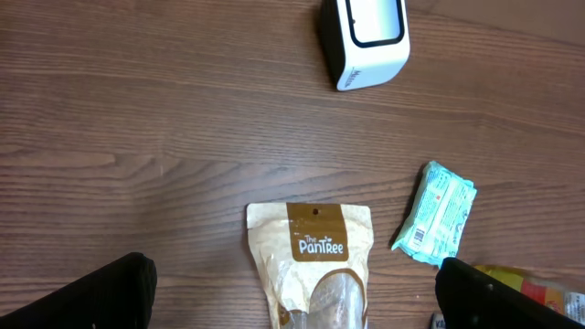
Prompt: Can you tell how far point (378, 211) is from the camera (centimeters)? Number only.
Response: 37.5

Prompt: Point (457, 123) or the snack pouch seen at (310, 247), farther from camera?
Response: point (457, 123)

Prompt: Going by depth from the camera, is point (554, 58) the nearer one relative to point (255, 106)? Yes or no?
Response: no

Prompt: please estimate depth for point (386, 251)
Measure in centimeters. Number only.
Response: 36.8

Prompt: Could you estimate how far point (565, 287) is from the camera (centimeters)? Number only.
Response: 28.4

